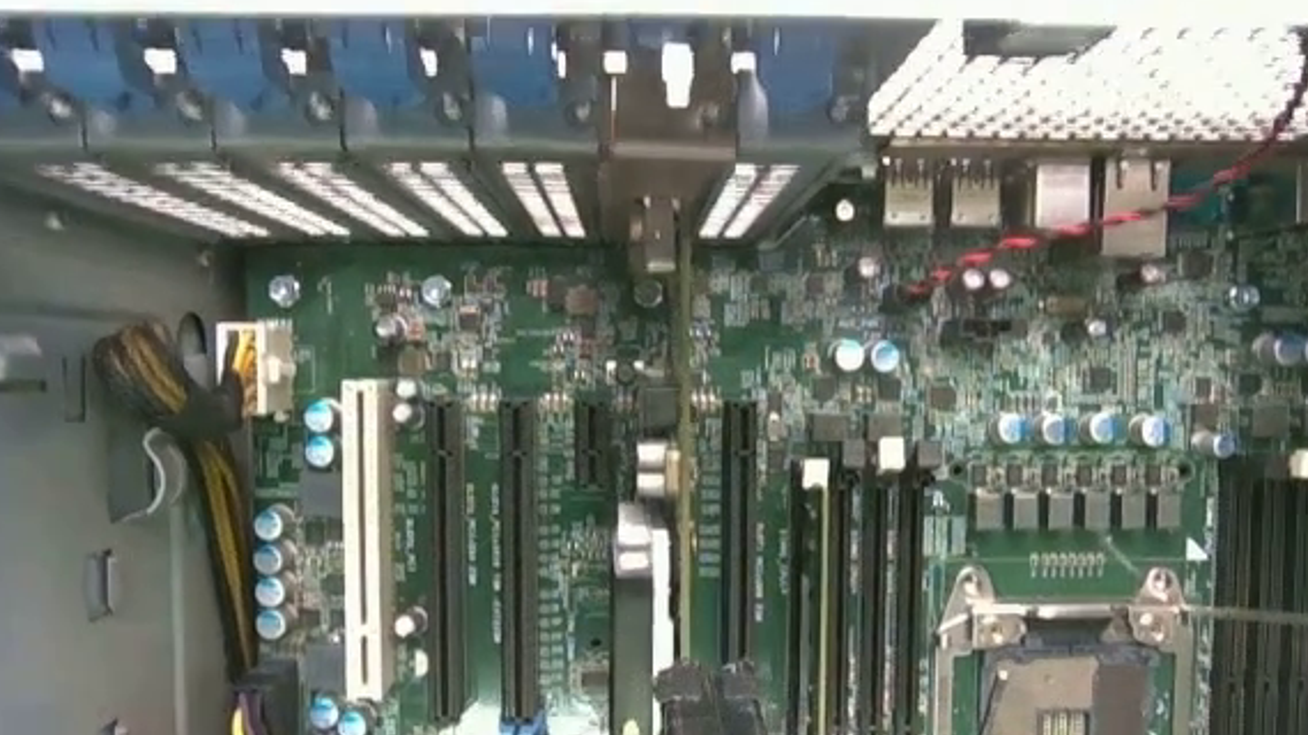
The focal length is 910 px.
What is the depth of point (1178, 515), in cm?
25.4
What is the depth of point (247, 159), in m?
0.15
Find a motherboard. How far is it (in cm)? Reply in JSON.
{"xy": [552, 472], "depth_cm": 25.5}
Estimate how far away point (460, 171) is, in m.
0.16
